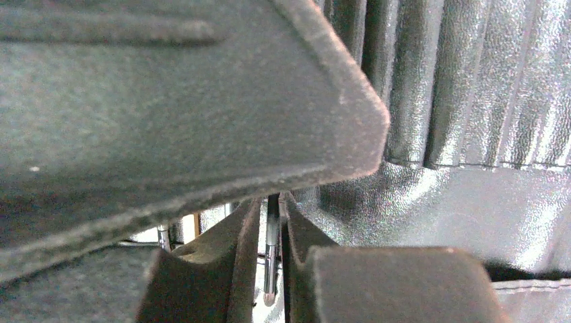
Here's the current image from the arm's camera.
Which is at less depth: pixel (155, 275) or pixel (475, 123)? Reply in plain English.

Pixel (155, 275).

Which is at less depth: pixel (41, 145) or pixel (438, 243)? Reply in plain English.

Pixel (41, 145).

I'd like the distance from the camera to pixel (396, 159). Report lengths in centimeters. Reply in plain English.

Approximately 12.5cm.

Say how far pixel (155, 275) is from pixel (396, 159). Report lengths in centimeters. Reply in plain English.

Somewhere around 11.2cm.

